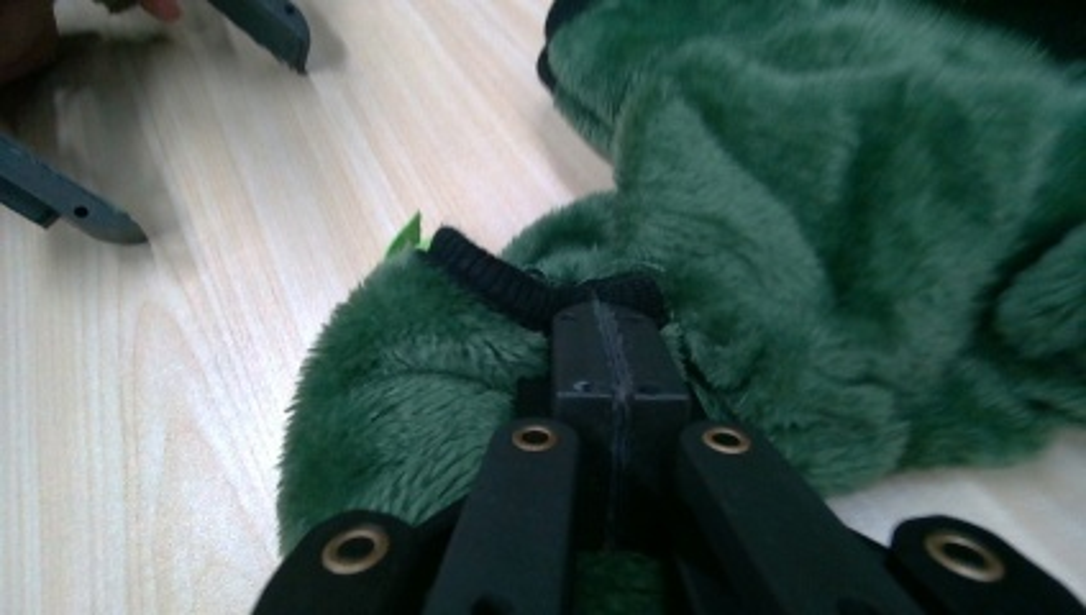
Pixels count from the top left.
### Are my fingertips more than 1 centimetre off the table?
Yes

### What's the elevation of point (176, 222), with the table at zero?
0.0 centimetres

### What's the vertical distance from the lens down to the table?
12.6 centimetres

